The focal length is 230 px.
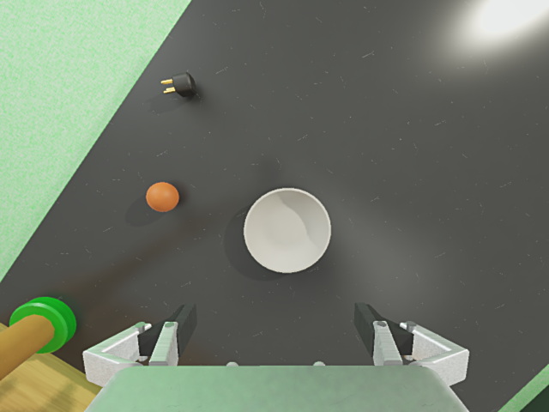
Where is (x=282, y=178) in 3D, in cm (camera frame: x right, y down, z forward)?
(1.3, -4.3, 36.2)

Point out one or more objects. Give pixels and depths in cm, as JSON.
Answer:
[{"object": "ball", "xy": [162, 196], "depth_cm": 32.1}, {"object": "charger", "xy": [182, 85], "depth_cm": 30.8}, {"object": "bowl", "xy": [287, 230], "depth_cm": 37.1}]

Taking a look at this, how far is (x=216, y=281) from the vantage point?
0.39 m

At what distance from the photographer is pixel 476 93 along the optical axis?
349 millimetres

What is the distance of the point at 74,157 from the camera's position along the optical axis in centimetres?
100.1

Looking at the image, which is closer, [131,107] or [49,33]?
[131,107]

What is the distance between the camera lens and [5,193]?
3.340 ft

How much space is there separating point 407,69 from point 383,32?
2.45 inches

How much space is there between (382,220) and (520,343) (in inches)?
13.80

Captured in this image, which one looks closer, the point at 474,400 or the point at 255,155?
the point at 255,155

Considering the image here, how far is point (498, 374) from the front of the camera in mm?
427

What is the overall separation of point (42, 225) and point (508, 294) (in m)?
0.78

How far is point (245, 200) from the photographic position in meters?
0.37

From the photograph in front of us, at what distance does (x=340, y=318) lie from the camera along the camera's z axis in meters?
0.40

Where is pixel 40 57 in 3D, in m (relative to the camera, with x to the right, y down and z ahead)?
(-0.941, -0.596, 0.939)

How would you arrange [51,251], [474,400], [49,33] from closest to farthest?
[51,251]
[474,400]
[49,33]

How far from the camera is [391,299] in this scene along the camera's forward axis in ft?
1.31
